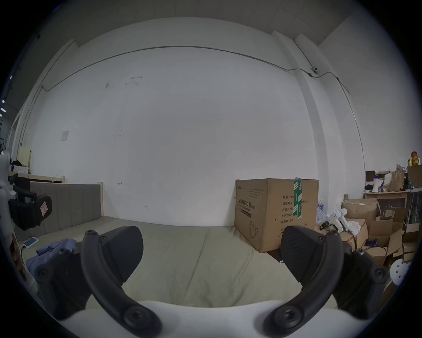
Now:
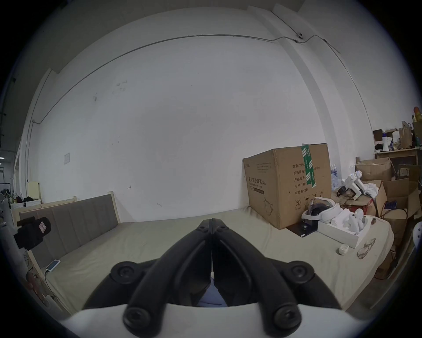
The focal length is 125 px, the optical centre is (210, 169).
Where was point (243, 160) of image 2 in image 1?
[236, 181]
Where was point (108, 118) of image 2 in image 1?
[114, 109]
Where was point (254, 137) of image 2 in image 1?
[251, 161]
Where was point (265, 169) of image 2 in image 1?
[257, 194]
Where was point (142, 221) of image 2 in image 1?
[126, 220]
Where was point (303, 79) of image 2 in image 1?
[308, 113]
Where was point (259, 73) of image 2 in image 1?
[268, 100]
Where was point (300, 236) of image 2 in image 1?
[279, 261]
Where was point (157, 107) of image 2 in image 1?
[165, 111]
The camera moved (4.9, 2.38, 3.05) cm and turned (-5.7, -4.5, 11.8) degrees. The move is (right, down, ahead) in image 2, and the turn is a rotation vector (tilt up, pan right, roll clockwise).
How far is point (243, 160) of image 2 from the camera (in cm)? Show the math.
Same point in image 1: (236, 181)
Lens distortion: small
Without the rotation = (236, 181) rotated by (5.7, 4.5, -11.8) degrees = (247, 162)
Parallax in x = 247 - 243 = 4 px, too small to triangulate
Depth: about 124.5 cm
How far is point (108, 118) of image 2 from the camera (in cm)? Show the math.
Same point in image 1: (114, 109)
Lens distortion: too large to triangulate
Depth: about 119.6 cm
